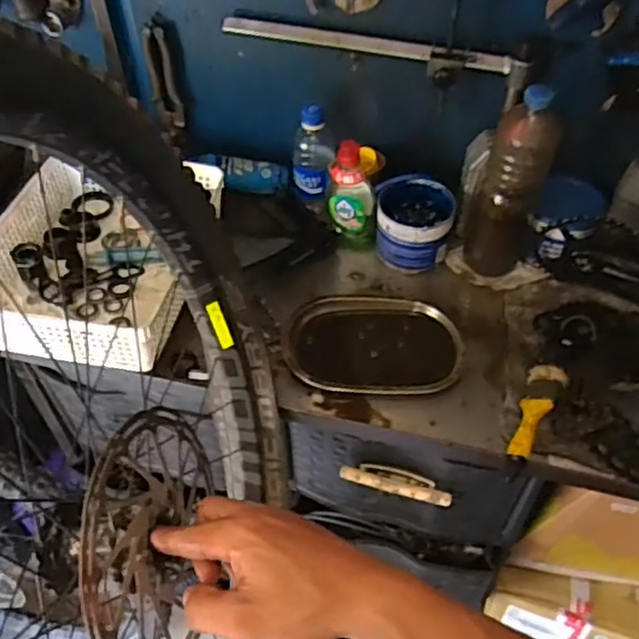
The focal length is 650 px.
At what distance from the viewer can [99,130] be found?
491mm

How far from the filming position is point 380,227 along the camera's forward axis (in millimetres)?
872

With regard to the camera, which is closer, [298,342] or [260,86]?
[298,342]

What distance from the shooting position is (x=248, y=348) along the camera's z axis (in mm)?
721

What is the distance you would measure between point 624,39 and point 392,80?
0.948ft

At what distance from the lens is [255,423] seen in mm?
726

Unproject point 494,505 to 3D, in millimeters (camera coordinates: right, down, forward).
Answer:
(228, 243, 845)

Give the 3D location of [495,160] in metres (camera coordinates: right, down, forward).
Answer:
(0.213, -0.192, 0.780)

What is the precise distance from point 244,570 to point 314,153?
27.22 inches

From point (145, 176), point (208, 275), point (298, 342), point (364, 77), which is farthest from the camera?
point (364, 77)

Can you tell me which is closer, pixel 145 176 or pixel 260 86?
pixel 145 176

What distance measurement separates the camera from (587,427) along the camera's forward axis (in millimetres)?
720

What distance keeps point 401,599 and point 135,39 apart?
2.786ft

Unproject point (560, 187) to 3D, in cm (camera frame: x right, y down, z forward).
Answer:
(33.6, -18.4, 90.1)

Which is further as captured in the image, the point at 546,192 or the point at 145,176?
the point at 546,192

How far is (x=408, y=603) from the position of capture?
35.5cm

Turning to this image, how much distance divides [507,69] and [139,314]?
1.787ft

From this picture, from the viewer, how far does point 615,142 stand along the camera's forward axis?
0.850m

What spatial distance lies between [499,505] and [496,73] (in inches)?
21.65

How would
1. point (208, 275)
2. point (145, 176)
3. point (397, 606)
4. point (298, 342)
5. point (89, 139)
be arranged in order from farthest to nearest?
point (298, 342) → point (208, 275) → point (145, 176) → point (89, 139) → point (397, 606)

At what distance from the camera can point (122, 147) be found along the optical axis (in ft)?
1.705

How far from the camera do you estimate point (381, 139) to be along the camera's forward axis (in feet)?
3.111

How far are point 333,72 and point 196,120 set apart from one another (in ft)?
0.764
